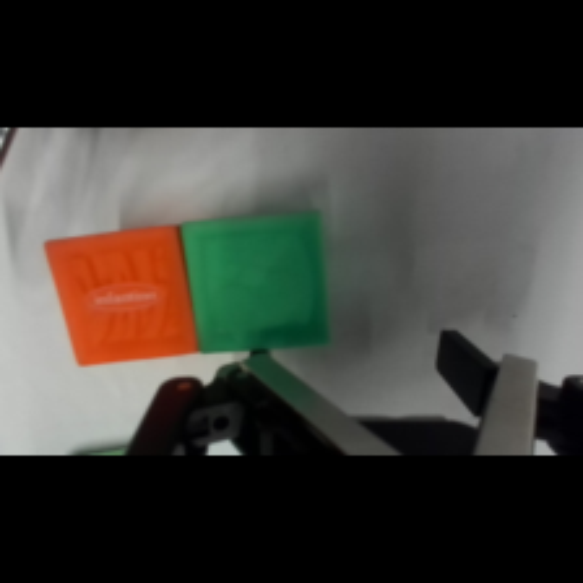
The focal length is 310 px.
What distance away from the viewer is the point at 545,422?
0.344ft

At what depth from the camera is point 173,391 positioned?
0.097 metres

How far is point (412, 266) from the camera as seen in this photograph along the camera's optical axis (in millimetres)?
165

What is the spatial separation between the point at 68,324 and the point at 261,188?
103 millimetres

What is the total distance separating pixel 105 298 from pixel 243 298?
52 millimetres

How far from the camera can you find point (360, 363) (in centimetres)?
17.7

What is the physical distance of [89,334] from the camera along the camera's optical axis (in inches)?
4.83

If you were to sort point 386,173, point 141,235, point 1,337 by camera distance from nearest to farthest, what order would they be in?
point 141,235, point 386,173, point 1,337

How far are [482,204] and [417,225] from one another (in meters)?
0.033

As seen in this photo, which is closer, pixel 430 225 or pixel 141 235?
pixel 141 235

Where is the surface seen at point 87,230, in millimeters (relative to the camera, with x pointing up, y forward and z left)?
(35, 168, 110)

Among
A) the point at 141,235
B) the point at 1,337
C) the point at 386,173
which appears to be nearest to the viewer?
the point at 141,235

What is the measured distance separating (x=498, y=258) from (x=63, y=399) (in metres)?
0.257

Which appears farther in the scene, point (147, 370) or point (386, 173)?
point (147, 370)

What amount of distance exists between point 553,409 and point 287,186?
14.0 cm

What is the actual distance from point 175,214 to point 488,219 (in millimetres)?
159

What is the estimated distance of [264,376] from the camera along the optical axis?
0.329 ft

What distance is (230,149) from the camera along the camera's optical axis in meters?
0.156

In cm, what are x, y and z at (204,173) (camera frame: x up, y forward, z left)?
(6.2, 15.9, 4.5)

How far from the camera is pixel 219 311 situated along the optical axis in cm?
12.9

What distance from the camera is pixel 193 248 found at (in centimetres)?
12.3

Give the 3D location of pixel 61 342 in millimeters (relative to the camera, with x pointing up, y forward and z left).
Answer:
(-27, 182, 133)

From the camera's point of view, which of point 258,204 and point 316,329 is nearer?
point 316,329
